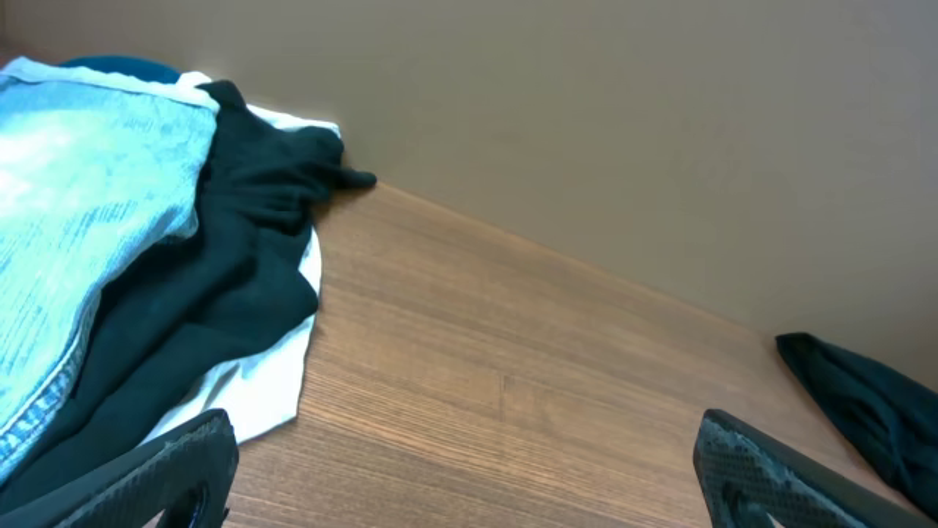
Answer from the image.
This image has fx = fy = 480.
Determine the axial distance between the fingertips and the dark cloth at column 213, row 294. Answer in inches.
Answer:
6.9 inches
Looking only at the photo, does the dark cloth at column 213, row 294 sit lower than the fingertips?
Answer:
no
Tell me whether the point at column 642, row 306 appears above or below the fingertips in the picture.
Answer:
above
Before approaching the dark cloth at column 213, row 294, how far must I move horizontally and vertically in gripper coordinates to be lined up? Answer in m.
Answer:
left: 0.153 meters; down: 0.067 meters
